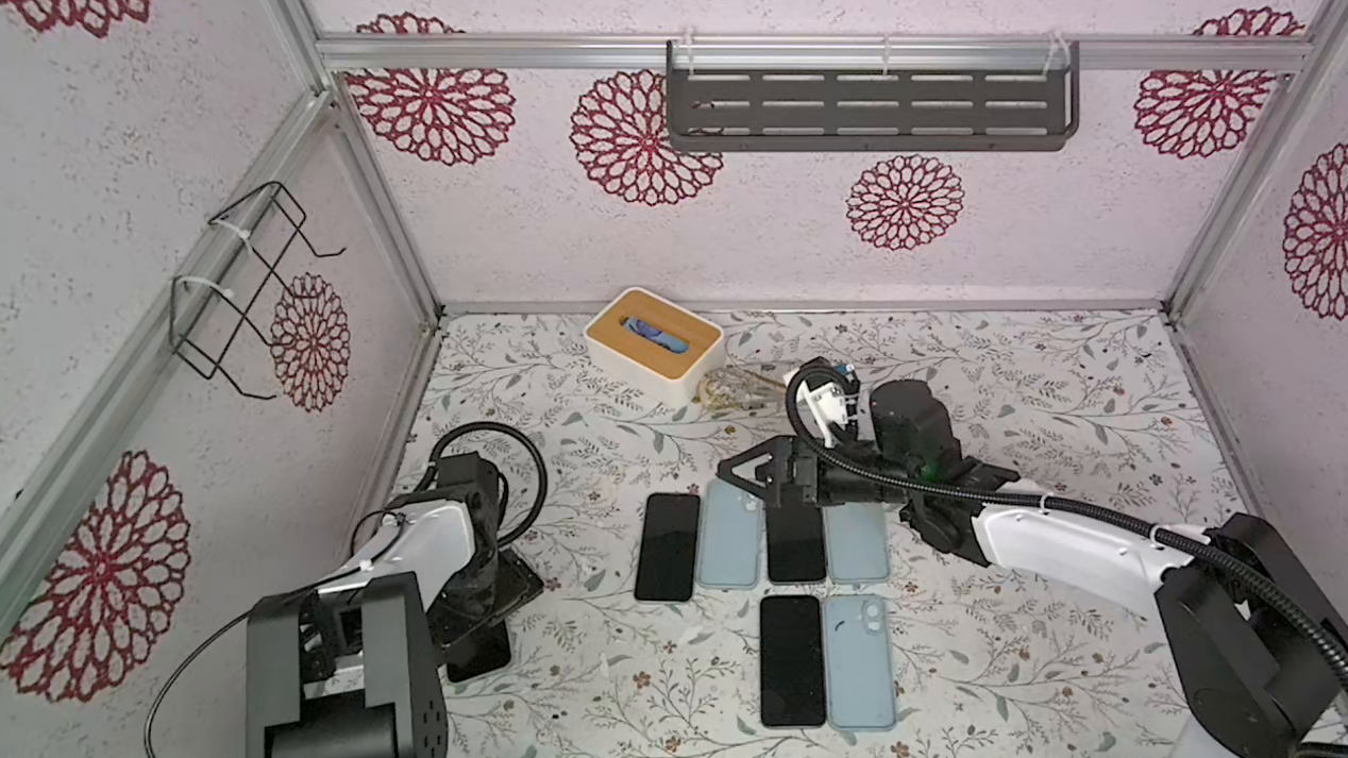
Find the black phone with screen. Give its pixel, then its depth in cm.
(794, 685), 86.1 cm
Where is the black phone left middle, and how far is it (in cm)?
(669, 554), 96.3 cm
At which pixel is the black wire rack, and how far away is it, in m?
(207, 318), 0.739 m
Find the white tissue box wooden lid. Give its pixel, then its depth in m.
(641, 341), 1.127 m
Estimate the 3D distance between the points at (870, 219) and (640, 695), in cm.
72.1
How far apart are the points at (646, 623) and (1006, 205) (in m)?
0.761
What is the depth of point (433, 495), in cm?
67.9
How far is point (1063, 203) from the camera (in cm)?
114.9
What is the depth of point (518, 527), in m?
0.847
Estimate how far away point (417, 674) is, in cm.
46.6
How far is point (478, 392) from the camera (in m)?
1.133
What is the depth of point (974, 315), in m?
1.240
